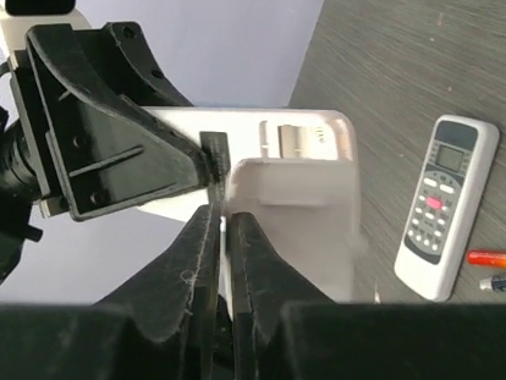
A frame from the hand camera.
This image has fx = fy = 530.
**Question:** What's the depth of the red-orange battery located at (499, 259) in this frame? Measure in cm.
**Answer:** 33.3 centimeters

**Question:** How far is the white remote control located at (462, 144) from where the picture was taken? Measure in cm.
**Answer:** 37.1 centimeters

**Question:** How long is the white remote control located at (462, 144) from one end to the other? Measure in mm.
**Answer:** 133 millimeters

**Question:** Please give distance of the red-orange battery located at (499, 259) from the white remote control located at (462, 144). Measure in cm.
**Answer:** 8.3 centimeters

